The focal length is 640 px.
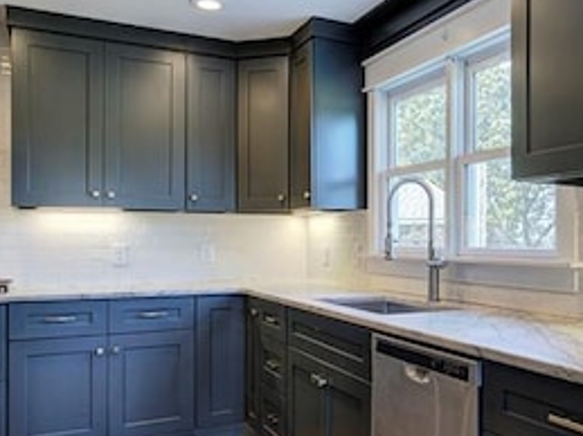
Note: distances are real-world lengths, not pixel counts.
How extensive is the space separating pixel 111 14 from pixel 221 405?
7.28ft

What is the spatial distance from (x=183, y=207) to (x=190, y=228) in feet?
0.94

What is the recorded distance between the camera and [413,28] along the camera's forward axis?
3.10 m

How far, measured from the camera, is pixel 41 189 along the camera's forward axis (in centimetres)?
371

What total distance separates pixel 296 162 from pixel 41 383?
173 centimetres

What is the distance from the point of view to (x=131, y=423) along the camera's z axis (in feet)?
11.6

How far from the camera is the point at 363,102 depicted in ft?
12.1

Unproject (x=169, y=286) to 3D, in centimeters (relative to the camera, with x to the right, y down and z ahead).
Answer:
(-68, 41, 395)

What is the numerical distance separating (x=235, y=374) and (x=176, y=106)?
63.3 inches

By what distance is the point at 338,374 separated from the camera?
2.45m

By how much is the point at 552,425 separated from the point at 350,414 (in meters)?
1.11

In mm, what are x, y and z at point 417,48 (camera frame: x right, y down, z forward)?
(620, -817, 3057)

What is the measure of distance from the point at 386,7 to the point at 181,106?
54.8 inches

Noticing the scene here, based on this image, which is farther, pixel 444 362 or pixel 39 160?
pixel 39 160

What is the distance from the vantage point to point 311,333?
2728 millimetres

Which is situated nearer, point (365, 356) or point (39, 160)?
point (365, 356)

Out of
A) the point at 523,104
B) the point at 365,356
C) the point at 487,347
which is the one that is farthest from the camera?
the point at 365,356

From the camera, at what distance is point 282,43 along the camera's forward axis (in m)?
3.97

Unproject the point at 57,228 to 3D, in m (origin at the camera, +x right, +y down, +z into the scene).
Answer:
(-1.32, 0.07, 4.02)

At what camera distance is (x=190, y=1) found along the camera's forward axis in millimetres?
3432

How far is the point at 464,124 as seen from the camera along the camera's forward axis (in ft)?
9.26

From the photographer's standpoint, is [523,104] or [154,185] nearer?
[523,104]

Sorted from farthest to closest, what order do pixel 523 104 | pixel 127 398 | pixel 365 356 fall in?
pixel 127 398
pixel 365 356
pixel 523 104
